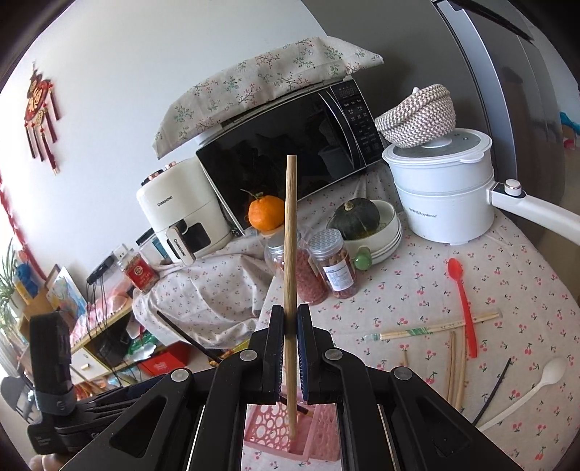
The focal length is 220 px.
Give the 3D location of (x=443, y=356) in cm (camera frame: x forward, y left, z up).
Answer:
(22.1, -19.8, -13.2)

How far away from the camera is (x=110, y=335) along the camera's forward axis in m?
0.70

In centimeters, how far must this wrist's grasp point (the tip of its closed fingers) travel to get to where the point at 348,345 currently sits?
22.7

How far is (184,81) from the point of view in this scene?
586mm

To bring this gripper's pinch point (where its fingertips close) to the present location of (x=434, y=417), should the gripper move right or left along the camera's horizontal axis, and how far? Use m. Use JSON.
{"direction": "right", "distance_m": 0.042}

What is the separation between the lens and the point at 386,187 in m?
0.61

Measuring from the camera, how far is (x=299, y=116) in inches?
17.95

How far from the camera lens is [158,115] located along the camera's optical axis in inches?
24.66

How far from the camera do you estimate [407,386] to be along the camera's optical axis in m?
0.06

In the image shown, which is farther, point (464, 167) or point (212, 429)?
point (464, 167)

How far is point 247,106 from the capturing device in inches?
16.02

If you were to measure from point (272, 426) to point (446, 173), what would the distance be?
418mm

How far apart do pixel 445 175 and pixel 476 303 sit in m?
0.20

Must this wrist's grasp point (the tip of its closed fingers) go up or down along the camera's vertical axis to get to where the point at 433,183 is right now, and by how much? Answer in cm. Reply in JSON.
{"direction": "up", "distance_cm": 15.1}

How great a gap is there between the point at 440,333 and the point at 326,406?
7.44 inches

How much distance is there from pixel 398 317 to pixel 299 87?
51.6cm

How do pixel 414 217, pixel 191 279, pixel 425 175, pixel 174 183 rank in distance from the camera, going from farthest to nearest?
1. pixel 191 279
2. pixel 174 183
3. pixel 414 217
4. pixel 425 175

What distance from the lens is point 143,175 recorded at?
0.72 metres

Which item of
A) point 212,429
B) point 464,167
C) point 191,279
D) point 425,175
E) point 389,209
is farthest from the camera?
point 191,279

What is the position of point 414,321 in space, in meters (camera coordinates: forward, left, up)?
(0.287, -0.183, -0.099)

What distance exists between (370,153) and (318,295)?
0.40 meters

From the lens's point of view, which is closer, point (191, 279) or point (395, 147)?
point (395, 147)

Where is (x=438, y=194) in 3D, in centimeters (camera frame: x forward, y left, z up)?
(30.0, -24.0, 9.9)

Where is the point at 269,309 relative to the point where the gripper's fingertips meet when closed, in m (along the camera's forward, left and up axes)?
(0.330, 0.048, -0.079)

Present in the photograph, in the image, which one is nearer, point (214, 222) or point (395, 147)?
point (395, 147)

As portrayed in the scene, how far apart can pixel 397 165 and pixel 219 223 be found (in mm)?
496

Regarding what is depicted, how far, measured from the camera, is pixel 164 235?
587 mm
